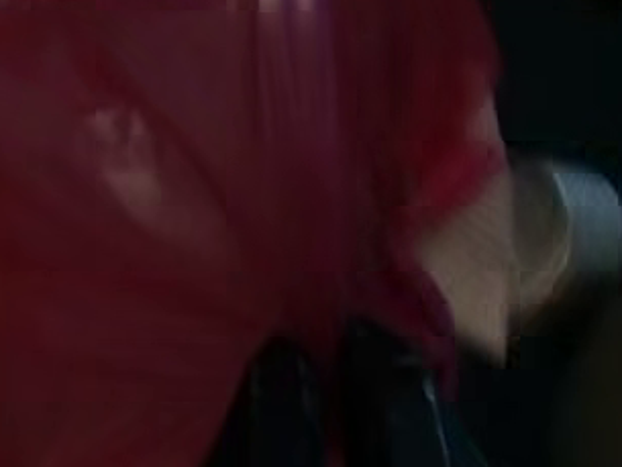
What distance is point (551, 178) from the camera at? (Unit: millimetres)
390 millimetres
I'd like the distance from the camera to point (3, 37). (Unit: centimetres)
11.9 centimetres
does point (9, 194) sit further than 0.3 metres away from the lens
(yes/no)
No
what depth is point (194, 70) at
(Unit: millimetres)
108 millimetres
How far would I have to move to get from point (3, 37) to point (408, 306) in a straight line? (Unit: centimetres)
7.1 centimetres
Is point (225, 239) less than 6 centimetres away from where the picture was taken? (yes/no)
No
